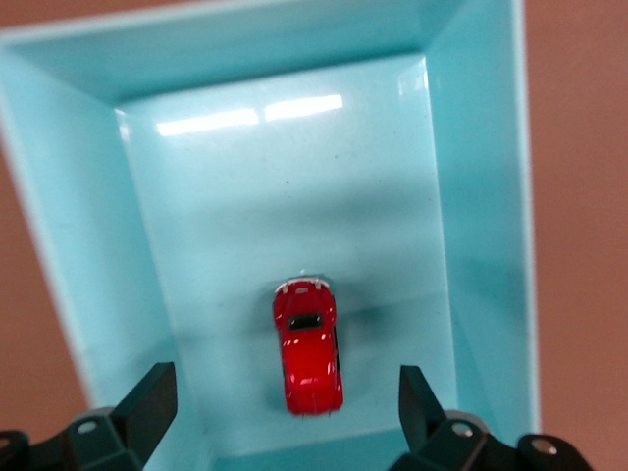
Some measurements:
Would you mind estimating how wide the toy @ (304, 306) is? Give it in mm. Answer: 39mm.
In the real world, how long is the toy @ (304, 306)? Give it in mm. Answer: 96mm.
